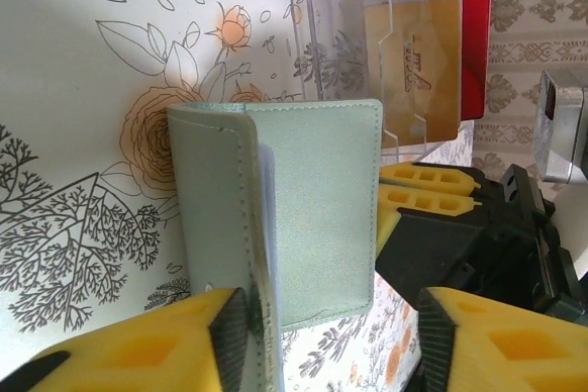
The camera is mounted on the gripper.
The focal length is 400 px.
Quick one: is the gripper right or left of the orange-yellow card near (414, 51) in the frame? Return JSON.
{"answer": "left"}
Say right or left: where is the red card near (475, 39) relative to the gripper jaws in the photo? Return JSON.
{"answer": "right"}
